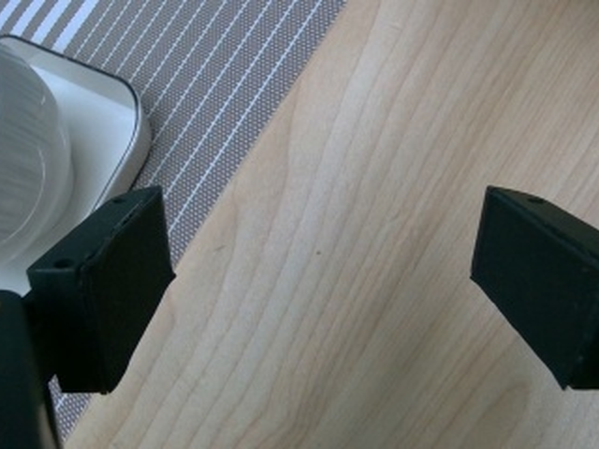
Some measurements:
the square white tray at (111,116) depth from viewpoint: 8.2 in
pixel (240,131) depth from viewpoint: 7.4 in
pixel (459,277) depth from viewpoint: 5.7 in
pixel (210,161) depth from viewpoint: 7.5 in
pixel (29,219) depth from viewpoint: 6.6 in
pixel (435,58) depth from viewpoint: 6.6 in
